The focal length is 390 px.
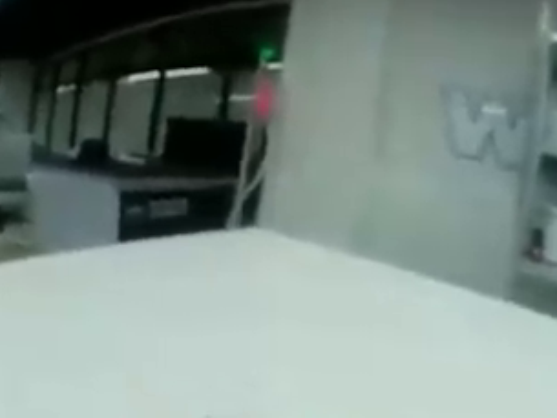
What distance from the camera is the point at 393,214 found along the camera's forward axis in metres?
2.525

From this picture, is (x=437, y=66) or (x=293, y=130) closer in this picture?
(x=437, y=66)

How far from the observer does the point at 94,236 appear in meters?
1.981

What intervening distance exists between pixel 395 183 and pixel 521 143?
90.8 cm

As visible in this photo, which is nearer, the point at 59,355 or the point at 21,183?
the point at 59,355

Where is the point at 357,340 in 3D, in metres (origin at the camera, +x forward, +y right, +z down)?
(0.426, 0.093, 0.151)

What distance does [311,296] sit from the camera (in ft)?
1.826

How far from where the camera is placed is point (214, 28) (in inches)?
140.06

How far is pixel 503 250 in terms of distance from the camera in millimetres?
2073

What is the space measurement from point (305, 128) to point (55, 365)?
2734 millimetres

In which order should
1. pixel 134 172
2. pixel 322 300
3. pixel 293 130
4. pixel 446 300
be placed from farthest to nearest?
1. pixel 293 130
2. pixel 134 172
3. pixel 446 300
4. pixel 322 300

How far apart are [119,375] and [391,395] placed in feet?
0.798

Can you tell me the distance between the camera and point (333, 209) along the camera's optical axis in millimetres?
2756

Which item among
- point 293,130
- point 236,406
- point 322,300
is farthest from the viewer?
point 293,130

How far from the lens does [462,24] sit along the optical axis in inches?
91.13

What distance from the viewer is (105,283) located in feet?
1.546

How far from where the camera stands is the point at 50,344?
0.300 meters

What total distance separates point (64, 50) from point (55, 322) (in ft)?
16.884

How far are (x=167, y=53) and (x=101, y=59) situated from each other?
1.073 m

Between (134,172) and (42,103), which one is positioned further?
(42,103)

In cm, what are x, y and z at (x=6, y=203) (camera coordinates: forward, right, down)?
(247.7, -210.1, -12.0)

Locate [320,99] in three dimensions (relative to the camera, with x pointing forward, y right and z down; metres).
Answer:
(2.812, 0.314, -0.825)

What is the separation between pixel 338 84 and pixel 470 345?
8.350ft
